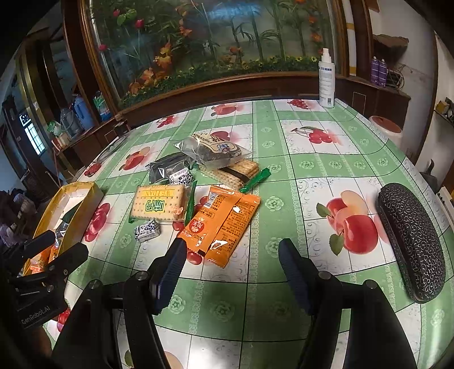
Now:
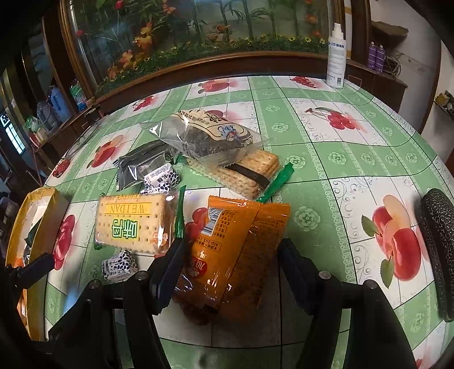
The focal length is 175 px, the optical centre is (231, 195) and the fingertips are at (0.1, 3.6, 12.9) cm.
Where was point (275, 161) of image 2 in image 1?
[255, 167]
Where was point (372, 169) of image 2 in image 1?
[336, 172]
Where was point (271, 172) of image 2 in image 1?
[252, 174]
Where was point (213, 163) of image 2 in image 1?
[214, 168]
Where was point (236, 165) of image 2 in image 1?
[229, 169]
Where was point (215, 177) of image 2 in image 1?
[216, 177]
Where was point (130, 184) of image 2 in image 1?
[159, 180]
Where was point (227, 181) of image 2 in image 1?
[223, 180]
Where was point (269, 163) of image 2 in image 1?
[251, 168]
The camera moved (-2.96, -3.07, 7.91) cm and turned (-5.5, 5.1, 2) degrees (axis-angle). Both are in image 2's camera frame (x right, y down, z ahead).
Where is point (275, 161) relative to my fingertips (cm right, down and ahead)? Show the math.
In image 1: (255, 167)
Lens distortion: small
Corrected for the turn = (255, 167) rotated by (5.5, -5.1, -2) degrees = (238, 149)
Disparity in x = 238 - 275 = -37 px
Pixels from centre = 238 - 231 = 7 px
Depth = (focal length * move right - pixels from centre * move ahead) / disparity = (175 * (-2.96) - 7 * 7.91) / (-37) = (-518 - 55.37) / (-37) = -573.37 / (-37) = 15.5 cm
Right of the camera = (x - centre x) * depth / focal length = (275 - 231) * 15.5 / 175 = 3.9 cm
Down from the camera = (y - centre y) * depth / focal length = (161 - 195) * 15.5 / 175 = -3.0 cm
From the fingertips = (right, down, depth) - fingertips = (3.9, -3.0, 15.5) - (0.1, 3.6, 12.9) = (3.8, -6.6, 2.6) cm
Between the fingers? no
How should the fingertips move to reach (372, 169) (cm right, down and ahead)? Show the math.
In image 1: (336, 172)
Lens distortion: too large to triangulate
Depth by eye ~ 15.2 cm
Right of the camera ~ 16.2 cm
Down from the camera ~ -3.0 cm
From the fingertips = (right, down, depth) - fingertips = (16.2, -3.0, 15.2) - (0.1, 3.6, 12.9) = (16.1, -6.6, 2.3) cm
Between the fingers? no
